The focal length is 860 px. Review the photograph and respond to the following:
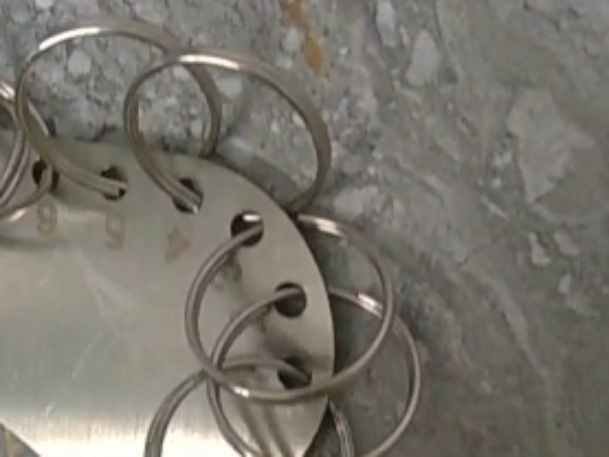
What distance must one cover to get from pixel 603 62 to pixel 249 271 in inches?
1.76

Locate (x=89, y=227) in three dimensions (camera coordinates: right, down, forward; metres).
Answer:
(-0.027, 0.000, 0.110)

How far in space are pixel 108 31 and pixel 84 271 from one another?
0.098ft

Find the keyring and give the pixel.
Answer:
[60,319]

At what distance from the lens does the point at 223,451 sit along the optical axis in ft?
0.337

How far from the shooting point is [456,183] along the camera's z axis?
0.093 m

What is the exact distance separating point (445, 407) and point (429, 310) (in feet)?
0.036

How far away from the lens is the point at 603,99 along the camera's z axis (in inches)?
3.45

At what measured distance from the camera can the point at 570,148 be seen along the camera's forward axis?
89 mm

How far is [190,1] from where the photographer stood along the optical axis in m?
0.105

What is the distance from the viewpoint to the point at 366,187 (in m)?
0.097

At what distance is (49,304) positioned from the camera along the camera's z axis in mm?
112

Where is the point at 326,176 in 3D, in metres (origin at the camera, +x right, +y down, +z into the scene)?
(0.003, -0.006, 0.098)

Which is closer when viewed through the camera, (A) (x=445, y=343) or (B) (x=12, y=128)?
(A) (x=445, y=343)

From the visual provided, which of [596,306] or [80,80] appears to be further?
[80,80]

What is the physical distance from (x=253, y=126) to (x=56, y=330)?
0.124ft

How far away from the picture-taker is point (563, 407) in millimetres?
89
